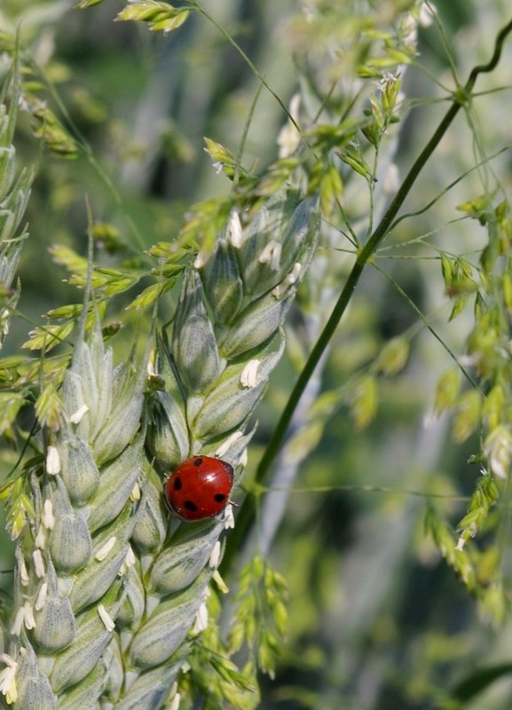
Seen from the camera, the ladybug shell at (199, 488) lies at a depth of 13.9 centimetres.
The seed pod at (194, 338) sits 14.3 centimetres from the camera.
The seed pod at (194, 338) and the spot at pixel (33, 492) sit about 2.0 centimetres from each other.
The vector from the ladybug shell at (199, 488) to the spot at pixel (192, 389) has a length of 1.2 centimetres.
